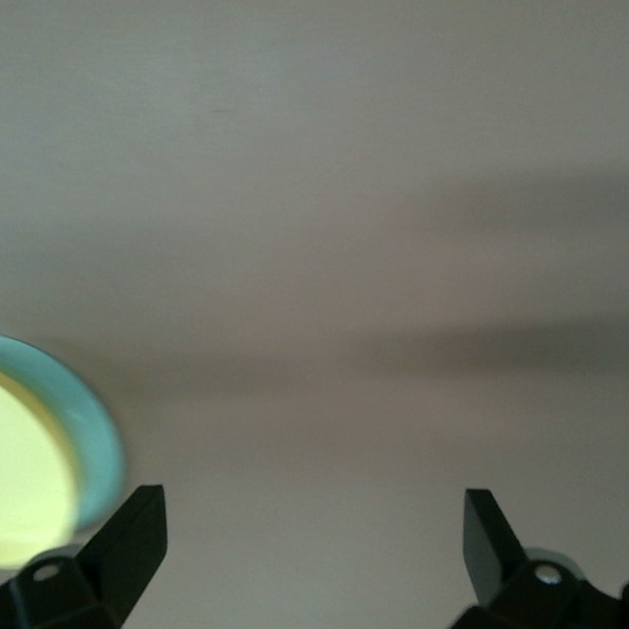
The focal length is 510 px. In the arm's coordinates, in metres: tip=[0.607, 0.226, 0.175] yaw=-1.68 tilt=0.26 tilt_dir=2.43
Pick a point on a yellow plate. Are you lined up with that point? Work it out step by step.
Yellow plate: pixel (3, 468)
Going straight down, the gripper lands at: (375, 321)
Offset right in the picture ≈ -0.272 m
Offset up in the picture ≈ -0.115 m
Picture right, in the arm's axes = (cos(yaw), sin(yaw)) = (cos(-1.68), sin(-1.68)) = (-0.109, -0.994)
Picture up, in the arm's axes = (-sin(yaw), cos(yaw)) = (0.994, -0.109)
Move = offset right * picture right + offset up * picture up = -0.272 * (-0.109, -0.994) + (-0.115) * (0.994, -0.109) = (-0.085, 0.283) m
Target = tip + move = (0.607, 0.226) + (-0.085, 0.283) = (0.522, 0.509) m
Distance to move = sqrt((-0.085)^2 + 0.283^2) = 0.295 m
Lined up (within 0.02 m)? 0.295 >= 0.02, so no
